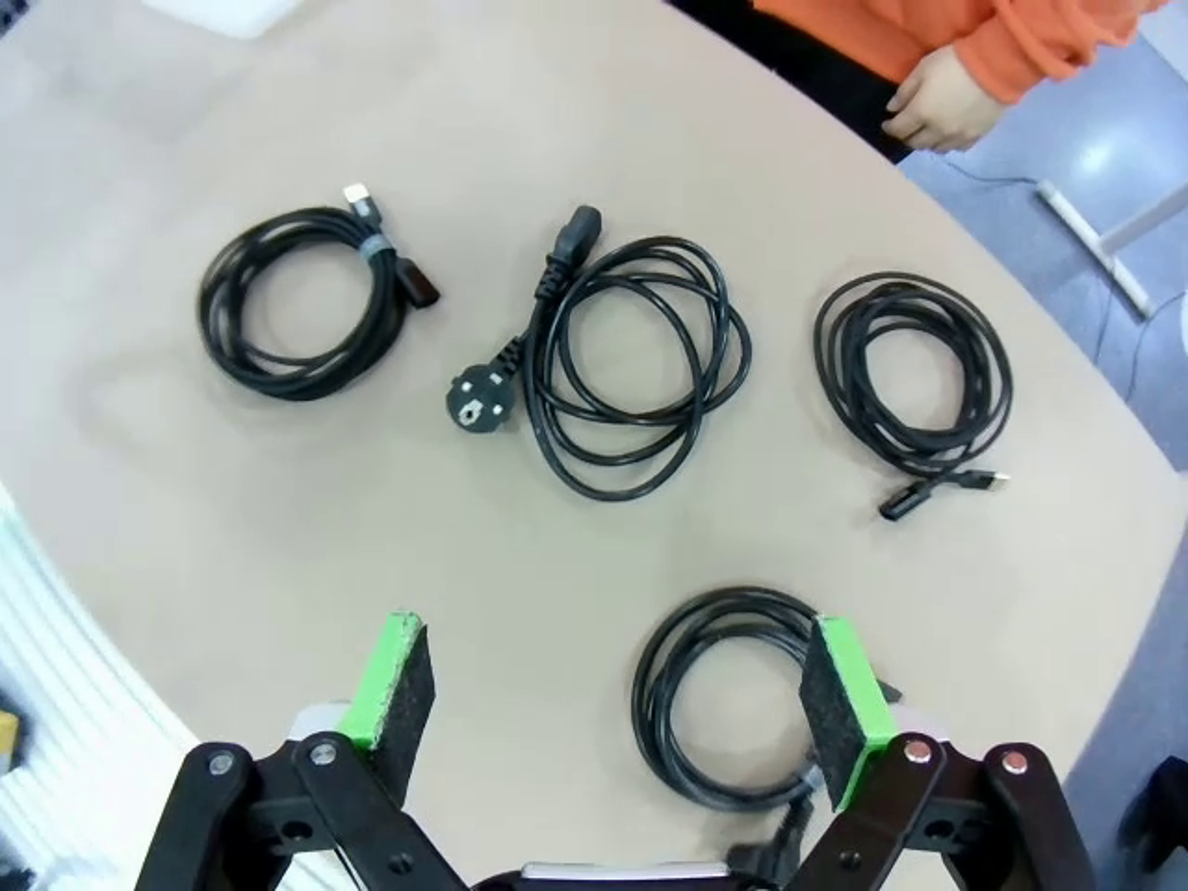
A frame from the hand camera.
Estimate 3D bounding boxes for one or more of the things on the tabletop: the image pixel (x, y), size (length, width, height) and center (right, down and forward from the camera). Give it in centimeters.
coiled black cable: [479, 400]; [16.9, 13.1, 3.4]; [1.9, -5.5, 37.2] cm
coiled black cable: [776, 619]; [12.5, 10.0, 2.1]; [7.1, 13.8, 34.7] cm
coiled black cable: [400, 284]; [12.9, 12.3, 2.5]; [-17.0, -8.6, 36.9] cm
coiled black cable: [867, 307]; [15.2, 14.4, 2.3]; [21.1, -4.2, 38.7] cm

